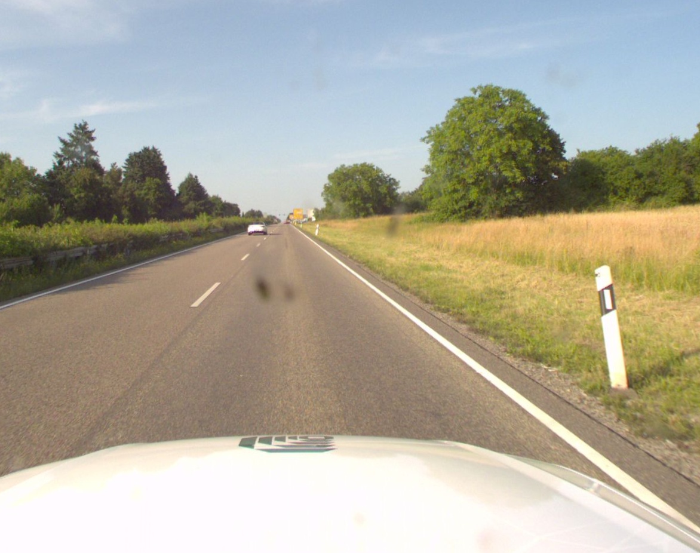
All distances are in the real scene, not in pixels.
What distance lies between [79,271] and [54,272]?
3.71 ft

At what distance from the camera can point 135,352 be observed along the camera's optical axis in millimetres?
6661

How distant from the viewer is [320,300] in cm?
1106

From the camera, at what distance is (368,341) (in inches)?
293

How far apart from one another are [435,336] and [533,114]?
4322 centimetres

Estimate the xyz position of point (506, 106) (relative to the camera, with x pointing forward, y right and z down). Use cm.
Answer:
(4606, 1190, -1320)

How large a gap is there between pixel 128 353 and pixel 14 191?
68.4 m

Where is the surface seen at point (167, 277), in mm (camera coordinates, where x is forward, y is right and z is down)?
(15375, -5043, 40)

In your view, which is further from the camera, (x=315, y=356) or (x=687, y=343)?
(x=687, y=343)

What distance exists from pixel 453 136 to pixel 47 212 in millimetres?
41795

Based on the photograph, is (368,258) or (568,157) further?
(568,157)

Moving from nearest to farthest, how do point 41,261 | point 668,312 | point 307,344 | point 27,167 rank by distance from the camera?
1. point 307,344
2. point 668,312
3. point 41,261
4. point 27,167

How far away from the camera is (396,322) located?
8.79 m

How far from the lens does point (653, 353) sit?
6.98 metres

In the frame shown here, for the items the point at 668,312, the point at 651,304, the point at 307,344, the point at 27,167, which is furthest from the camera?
the point at 27,167

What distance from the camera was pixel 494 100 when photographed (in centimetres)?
4691

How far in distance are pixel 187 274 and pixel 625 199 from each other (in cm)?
5027

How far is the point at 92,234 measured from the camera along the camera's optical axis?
67.0 ft

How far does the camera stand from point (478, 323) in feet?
28.4

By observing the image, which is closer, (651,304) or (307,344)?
(307,344)

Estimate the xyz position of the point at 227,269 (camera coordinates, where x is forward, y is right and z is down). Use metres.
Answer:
(17.72, -3.89, -0.22)

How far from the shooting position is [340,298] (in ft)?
36.5

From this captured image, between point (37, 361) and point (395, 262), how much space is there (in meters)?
14.9
